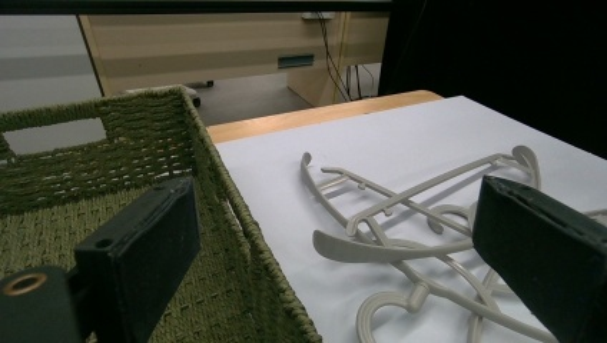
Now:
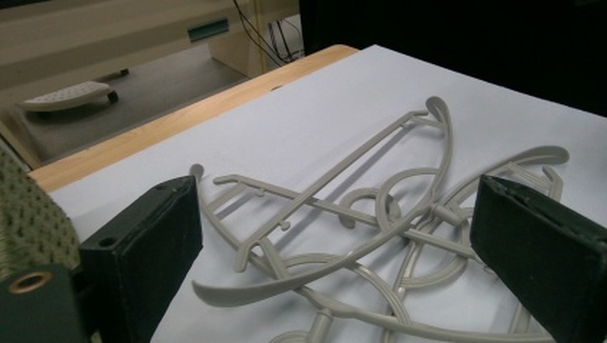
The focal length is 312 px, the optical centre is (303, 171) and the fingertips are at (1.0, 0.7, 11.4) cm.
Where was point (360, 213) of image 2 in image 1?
[451, 220]
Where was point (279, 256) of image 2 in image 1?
[384, 234]
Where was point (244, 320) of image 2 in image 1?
[343, 280]
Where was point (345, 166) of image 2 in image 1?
[437, 182]
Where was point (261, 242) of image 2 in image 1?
[368, 219]
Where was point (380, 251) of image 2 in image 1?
[470, 255]
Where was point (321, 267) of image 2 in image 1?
[420, 249]
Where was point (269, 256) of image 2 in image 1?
[376, 231]
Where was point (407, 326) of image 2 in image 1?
[496, 313]
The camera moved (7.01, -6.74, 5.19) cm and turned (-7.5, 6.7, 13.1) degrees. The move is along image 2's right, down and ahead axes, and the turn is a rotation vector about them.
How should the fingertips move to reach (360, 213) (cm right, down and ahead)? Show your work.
Match in image 1: (451, 220)
Lens distortion: small
With the camera's turn undone = (451, 220) rotated by (7.5, -6.7, -13.1) degrees = (410, 149)
Parallax in y = 149 - 213 = -64 px
Pixels from centre = 149 - 171 = -22 px
Depth = (focal length * move down - pixels from centre * move ahead) / parallax = (312 * (-6.74) - (-22) * 5.19) / (-64) = (-2102.88 - (-114.18)) / (-64) = -1988.7 / (-64) = 31.1 cm
Right of the camera = (x - centre x) * depth / focal length = (360 - 303) * 31.1 / 312 = 5.7 cm
Down from the camera = (y - centre y) * depth / focal length = (213 - 171) * 31.1 / 312 = 4.2 cm
Offset = (right, down, depth) - fingertips = (5.7, 4.2, 31.1) - (1.0, 0.7, 11.4) = (4.7, 3.5, 19.7) cm
If I closed now, would that point be between the fingertips? no
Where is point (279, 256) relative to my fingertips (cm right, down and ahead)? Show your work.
Match in image 1: (384, 234)
Lens distortion: small
With the camera's turn undone = (384, 234) rotated by (7.5, -6.7, -13.1) degrees = (352, 177)
Parallax in y = 177 - 256 = -79 px
Pixels from centre = 177 - 171 = 6 px
Depth = (focal length * move down - pixels from centre * move ahead) / parallax = (312 * (-6.74) - 6 * 5.19) / (-79) = (-2102.88 - 31.14) / (-79) = -2134.02 / (-79) = 27.0 cm
Right of the camera = (x - centre x) * depth / focal length = (279 - 303) * 27.0 / 312 = -2.1 cm
Down from the camera = (y - centre y) * depth / focal length = (256 - 171) * 27.0 / 312 = 7.4 cm
Offset = (right, down, depth) - fingertips = (-2.1, 7.4, 27.0) - (1.0, 0.7, 11.4) = (-3.1, 6.7, 15.6) cm
If I closed now, would that point be between the fingertips? no
